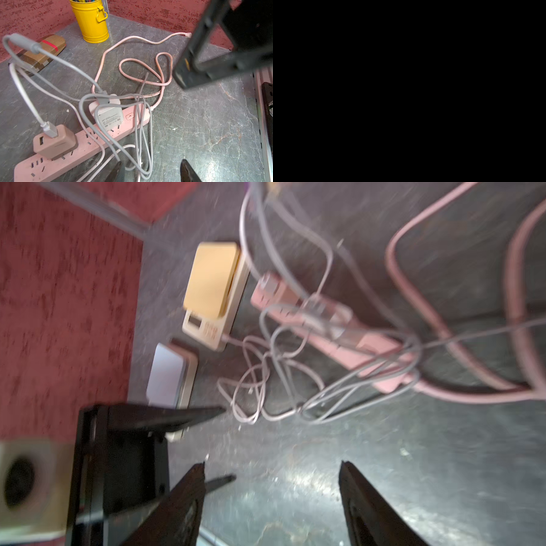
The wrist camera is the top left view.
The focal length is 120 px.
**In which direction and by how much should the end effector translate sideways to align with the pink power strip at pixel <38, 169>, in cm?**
17.9 centimeters left.

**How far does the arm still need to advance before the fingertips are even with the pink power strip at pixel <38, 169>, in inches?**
Approx. 2.3 inches.

